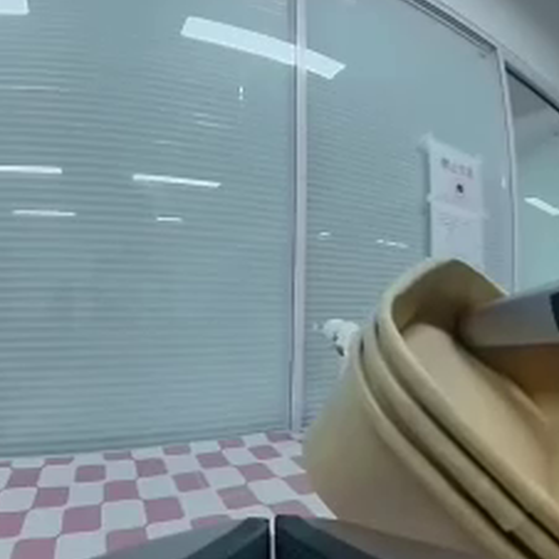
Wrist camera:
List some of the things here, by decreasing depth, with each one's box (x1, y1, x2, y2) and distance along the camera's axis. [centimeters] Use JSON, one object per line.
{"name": "white paper notice", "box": [428, 203, 485, 270], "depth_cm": 128.2}
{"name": "white paper notice", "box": [423, 136, 485, 213], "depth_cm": 126.3}

